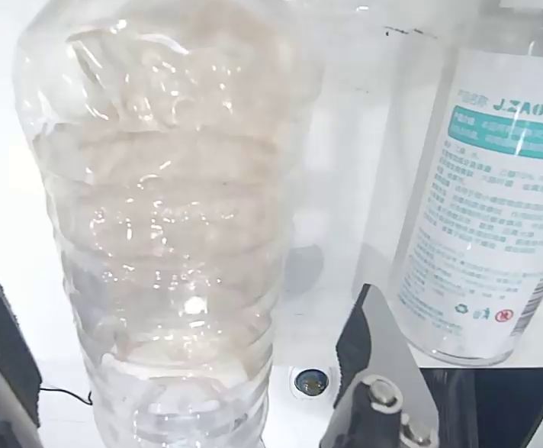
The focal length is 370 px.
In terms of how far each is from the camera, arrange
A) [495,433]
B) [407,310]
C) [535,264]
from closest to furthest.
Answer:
[535,264], [407,310], [495,433]

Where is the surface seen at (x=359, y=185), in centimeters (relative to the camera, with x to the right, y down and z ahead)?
(2.9, -1.3, 13.7)

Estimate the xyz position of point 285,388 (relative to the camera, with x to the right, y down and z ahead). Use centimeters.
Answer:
(2.6, 26.0, 57.3)

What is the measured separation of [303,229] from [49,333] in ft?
0.436

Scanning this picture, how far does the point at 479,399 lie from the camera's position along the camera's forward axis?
0.719m

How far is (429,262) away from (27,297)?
0.162 meters

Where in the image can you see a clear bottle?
(162, 186)

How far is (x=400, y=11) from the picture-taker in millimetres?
113

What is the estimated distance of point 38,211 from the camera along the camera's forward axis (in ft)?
0.428

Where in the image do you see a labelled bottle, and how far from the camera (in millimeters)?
(512, 170), 99 millimeters

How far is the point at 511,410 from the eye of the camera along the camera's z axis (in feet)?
2.193

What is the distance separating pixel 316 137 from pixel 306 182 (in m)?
0.015

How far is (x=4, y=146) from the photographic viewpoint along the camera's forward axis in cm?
11.7

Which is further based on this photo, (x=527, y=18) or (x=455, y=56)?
(x=455, y=56)

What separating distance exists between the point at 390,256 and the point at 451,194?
4.5cm

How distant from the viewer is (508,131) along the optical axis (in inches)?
3.80

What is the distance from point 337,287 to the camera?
0.516ft

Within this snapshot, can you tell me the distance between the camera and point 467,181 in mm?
106

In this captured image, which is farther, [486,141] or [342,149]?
[342,149]
